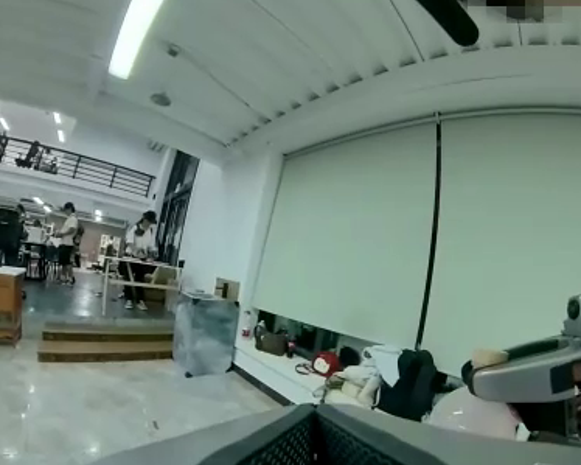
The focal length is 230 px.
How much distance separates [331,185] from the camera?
7.182 feet

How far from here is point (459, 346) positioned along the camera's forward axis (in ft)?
3.62

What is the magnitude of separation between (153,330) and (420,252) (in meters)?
2.96

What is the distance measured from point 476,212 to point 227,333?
2384 millimetres

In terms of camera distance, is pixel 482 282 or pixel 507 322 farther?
pixel 482 282

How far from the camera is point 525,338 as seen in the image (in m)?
0.84

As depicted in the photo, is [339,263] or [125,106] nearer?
[339,263]

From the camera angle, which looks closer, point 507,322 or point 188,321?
point 507,322

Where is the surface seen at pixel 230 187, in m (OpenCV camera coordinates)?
(-0.798, -0.617, 3.193)

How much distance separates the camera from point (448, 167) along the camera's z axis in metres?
1.48

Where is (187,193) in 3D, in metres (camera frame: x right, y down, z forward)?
(-2.155, -0.867, 4.872)

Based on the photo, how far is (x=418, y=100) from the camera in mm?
1571

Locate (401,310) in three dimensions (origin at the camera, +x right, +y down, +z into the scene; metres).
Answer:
(0.768, 0.513, 1.442)

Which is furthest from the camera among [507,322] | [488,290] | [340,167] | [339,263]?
[340,167]

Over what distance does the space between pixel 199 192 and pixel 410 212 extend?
11.130ft

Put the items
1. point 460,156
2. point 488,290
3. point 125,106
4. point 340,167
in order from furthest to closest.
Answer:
point 125,106 → point 340,167 → point 460,156 → point 488,290

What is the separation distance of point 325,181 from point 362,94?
2.712 ft

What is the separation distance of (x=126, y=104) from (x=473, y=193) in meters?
3.60

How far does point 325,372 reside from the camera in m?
1.55

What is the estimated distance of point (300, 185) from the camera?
2489 millimetres

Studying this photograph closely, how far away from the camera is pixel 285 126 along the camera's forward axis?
2.45 m

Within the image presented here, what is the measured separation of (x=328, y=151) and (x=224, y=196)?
62.17 inches

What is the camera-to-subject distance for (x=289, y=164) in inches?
107.55
